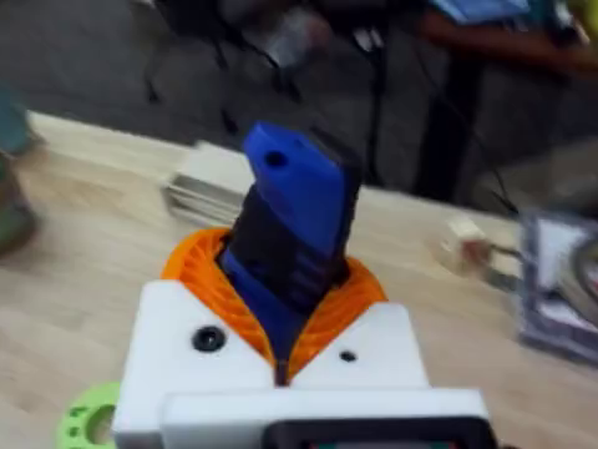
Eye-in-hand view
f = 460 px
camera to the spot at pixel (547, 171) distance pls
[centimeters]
189.8
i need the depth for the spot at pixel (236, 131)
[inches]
92.3
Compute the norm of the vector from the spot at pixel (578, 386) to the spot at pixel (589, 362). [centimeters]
2.7
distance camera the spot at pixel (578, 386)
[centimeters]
48.4
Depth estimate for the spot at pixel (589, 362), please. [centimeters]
48.9
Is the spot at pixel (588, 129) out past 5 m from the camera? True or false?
False.
